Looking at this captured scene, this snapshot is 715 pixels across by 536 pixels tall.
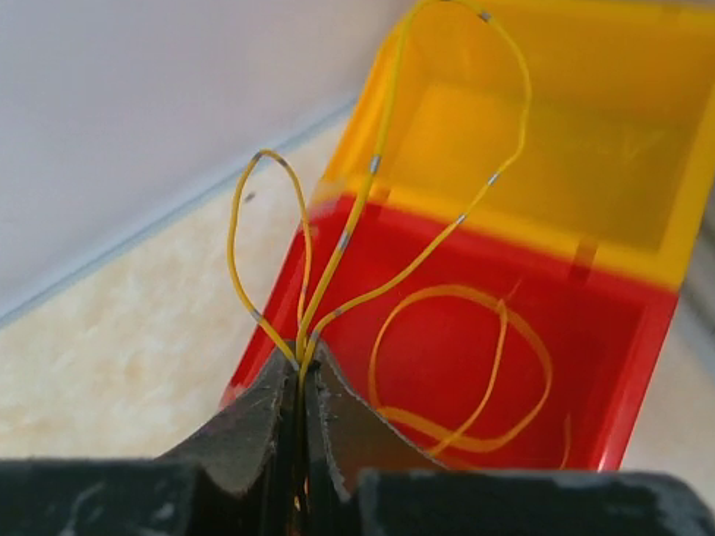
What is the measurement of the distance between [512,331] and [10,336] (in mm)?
337

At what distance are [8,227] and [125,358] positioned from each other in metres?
0.11

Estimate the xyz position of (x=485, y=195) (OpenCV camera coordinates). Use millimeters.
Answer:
(71, -41, 328)

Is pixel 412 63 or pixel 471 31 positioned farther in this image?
pixel 412 63

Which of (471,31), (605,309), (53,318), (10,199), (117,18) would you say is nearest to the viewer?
(605,309)

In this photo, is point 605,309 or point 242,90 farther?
point 242,90

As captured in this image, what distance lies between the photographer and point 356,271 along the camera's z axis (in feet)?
1.07

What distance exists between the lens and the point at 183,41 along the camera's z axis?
28.5 centimetres

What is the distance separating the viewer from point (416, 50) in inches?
12.93

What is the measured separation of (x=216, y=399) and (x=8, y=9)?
0.22m

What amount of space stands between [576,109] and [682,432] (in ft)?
0.57

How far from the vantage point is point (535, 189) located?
0.32 metres

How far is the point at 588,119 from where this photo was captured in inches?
12.71

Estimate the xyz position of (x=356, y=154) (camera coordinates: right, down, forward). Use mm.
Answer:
(-1, -61, 311)

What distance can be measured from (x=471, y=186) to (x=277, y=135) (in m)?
0.13

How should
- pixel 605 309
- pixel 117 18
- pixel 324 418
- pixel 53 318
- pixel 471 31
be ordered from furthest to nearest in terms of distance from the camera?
pixel 53 318 → pixel 471 31 → pixel 117 18 → pixel 605 309 → pixel 324 418

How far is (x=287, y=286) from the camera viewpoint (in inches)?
11.85

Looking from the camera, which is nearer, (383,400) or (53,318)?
(383,400)

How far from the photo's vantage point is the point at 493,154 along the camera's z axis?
13.17 inches

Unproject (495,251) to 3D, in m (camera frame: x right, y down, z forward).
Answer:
(0.056, -0.007, 0.240)

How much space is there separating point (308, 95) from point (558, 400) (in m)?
0.23

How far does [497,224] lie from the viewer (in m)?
0.24

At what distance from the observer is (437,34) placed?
0.31 metres
